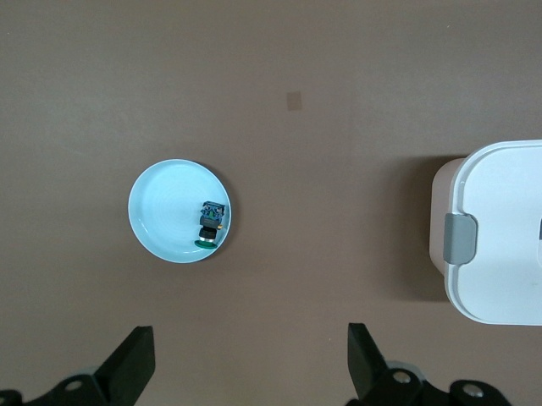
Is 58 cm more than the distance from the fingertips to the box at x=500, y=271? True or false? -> true
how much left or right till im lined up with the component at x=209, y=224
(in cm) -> 9.9 cm to the left or so.
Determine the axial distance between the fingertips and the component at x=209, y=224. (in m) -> 0.394 m in the pointing direction.
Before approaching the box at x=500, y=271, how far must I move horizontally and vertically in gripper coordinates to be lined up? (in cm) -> Shift 29.7 cm to the right and 4.1 cm down.
